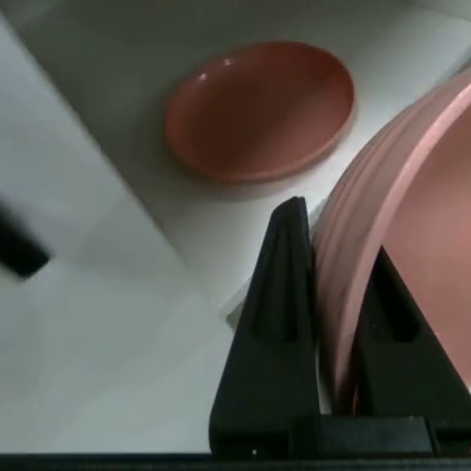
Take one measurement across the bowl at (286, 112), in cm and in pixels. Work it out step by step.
Physical size ≈ 17.0 cm
Endpoints: (168, 112), (352, 112)
Apparent size = 352 - 168 = 184 px
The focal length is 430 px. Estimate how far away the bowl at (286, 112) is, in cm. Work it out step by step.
Depth = focal length · physical size / apparent size = 430 · 17.0 / 184 = 39.7 cm
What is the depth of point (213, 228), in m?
0.34
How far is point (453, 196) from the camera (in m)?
0.16
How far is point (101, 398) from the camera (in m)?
0.21
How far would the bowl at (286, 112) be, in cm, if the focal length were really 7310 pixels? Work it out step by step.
Depth = focal length · physical size / apparent size = 7310 · 17.0 / 184 = 675.4 cm
